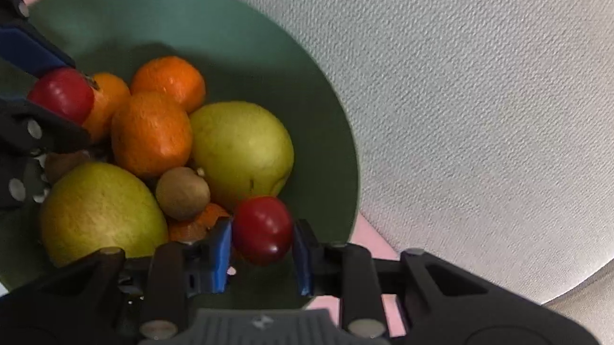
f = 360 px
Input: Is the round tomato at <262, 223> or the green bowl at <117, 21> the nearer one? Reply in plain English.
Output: Looking at the round tomato at <262, 223> and the green bowl at <117, 21>, the camera sits closer to the round tomato.
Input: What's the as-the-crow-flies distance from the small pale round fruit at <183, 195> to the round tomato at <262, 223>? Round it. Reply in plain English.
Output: The 3D distance between the small pale round fruit at <183, 195> and the round tomato at <262, 223> comes to 4 centimeters.
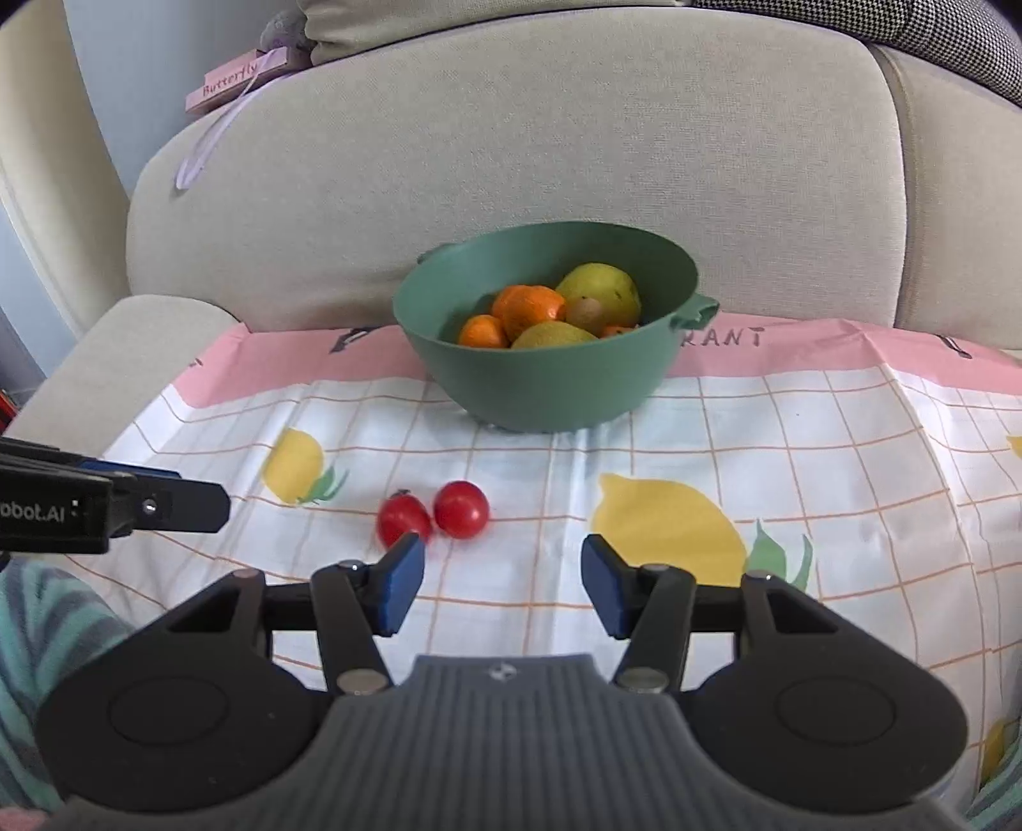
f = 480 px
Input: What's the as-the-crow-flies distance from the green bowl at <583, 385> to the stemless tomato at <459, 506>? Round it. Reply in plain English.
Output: The 3D distance between the green bowl at <583, 385> and the stemless tomato at <459, 506> comes to 9 centimeters.
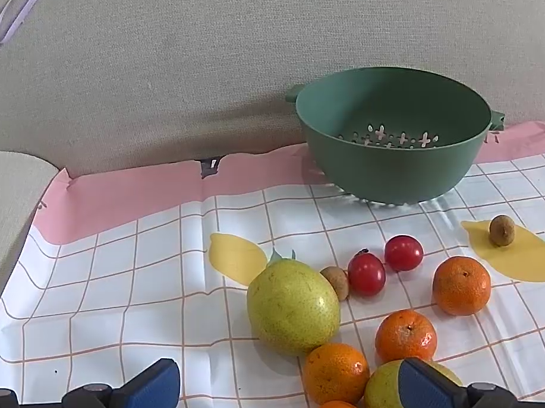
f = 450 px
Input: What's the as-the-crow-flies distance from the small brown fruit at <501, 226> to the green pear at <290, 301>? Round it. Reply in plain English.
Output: The 3D distance between the small brown fruit at <501, 226> and the green pear at <290, 301> comes to 21 centimeters.
